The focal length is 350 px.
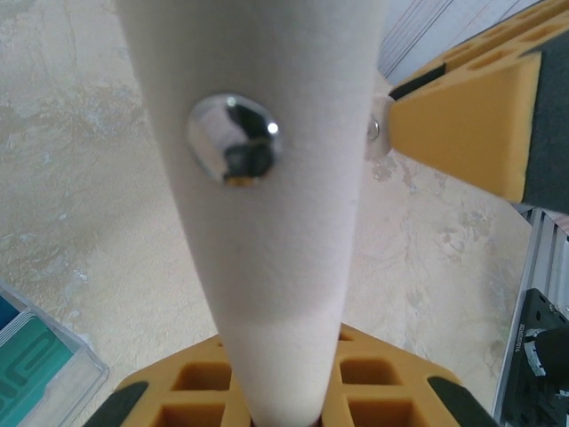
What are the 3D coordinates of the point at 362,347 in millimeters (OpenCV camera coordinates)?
(18, 30, 75)

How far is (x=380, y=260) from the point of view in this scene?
14.56 inches

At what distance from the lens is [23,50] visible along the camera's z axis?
0.990 ft

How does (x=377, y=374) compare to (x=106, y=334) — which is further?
(x=106, y=334)

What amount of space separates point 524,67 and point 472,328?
384mm

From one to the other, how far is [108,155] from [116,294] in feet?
0.39

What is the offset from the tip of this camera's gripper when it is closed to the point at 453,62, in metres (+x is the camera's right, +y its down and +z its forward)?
(0.057, -0.084, 0.021)

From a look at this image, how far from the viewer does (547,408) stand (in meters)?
0.36

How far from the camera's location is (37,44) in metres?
0.31

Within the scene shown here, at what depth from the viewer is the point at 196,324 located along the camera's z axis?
0.835 feet

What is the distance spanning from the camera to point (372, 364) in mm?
68

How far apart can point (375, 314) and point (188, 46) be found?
0.33 m

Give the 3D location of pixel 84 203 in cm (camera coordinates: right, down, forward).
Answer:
(-14.9, -0.6, 26.1)

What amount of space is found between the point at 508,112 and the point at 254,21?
73 millimetres

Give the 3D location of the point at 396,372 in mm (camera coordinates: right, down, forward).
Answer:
(22, 30, 64)

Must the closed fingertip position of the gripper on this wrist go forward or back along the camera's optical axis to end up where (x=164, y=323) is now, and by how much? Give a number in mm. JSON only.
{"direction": "forward", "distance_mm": 151}

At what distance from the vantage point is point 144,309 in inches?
9.60

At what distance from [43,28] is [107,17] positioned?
0.07 m

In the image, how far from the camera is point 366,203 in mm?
406

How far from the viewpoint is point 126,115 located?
0.32 metres

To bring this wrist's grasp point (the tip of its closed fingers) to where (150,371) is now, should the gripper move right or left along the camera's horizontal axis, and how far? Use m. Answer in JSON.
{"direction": "left", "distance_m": 0.026}

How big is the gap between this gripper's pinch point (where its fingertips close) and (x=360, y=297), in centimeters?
25.6

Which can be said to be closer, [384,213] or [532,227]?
[384,213]

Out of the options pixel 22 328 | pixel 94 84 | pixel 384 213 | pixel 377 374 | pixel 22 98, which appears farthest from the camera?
pixel 384 213

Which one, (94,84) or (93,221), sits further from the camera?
(94,84)

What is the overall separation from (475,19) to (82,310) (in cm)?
64.3

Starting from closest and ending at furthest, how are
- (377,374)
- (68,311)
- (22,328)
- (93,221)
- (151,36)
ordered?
(151,36), (377,374), (22,328), (68,311), (93,221)
